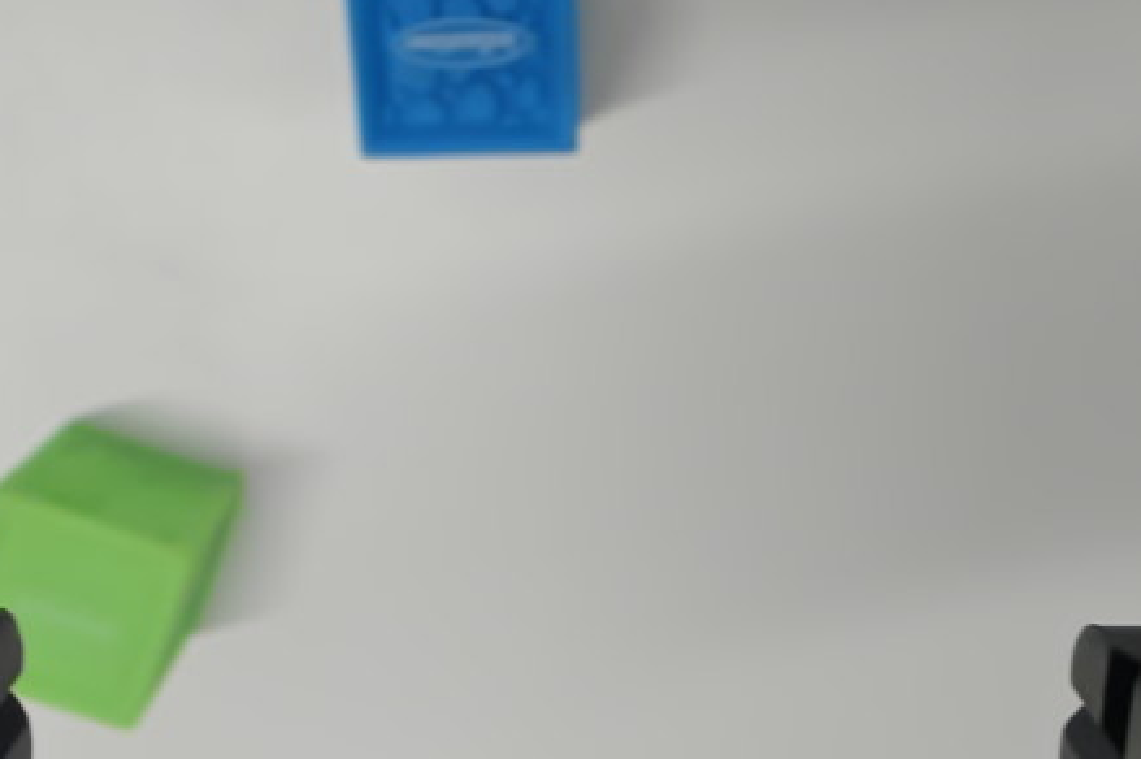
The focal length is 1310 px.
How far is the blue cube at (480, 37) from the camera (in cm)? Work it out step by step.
Actual size ≈ 5.3 cm
Edges: (355, 43), (576, 34)
Size in pixels = √((576 - 355)² + (43 - 34)²) = 221 px
Distance = focal length × actual size / size in pixels = 1310 × 5.3 / 221 = 31.4 cm
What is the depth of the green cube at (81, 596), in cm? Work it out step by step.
Actual size ≈ 7.5 cm
Edges: (46, 702), (134, 441)
Size in pixels = √((134 - 46)² + (702 - 441)²) = 275 px
Distance = focal length × actual size / size in pixels = 1310 × 7.5 / 275 = 35.7 cm
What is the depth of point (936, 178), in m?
0.369
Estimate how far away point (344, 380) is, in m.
0.387
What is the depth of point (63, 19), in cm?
36.4
